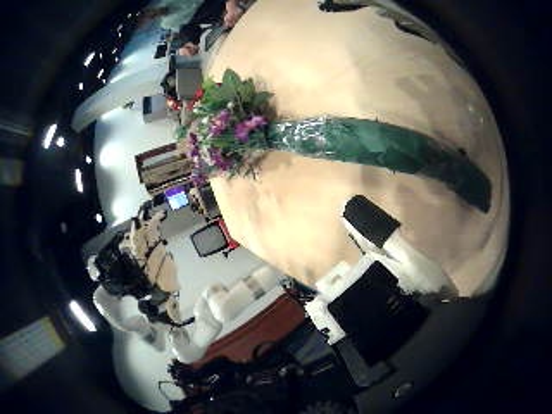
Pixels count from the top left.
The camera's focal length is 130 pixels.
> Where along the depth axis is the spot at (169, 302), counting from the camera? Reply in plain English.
It's roughly 16.7 centimeters from the lens.
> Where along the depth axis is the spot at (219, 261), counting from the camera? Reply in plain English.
It's roughly 202.3 centimeters from the lens.
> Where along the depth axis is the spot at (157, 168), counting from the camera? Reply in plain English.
It's roughly 30.1 centimeters from the lens.
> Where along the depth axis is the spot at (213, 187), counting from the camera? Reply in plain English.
It's roughly 71.0 centimeters from the lens.
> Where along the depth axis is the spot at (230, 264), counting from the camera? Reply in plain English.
It's roughly 201.5 centimeters from the lens.
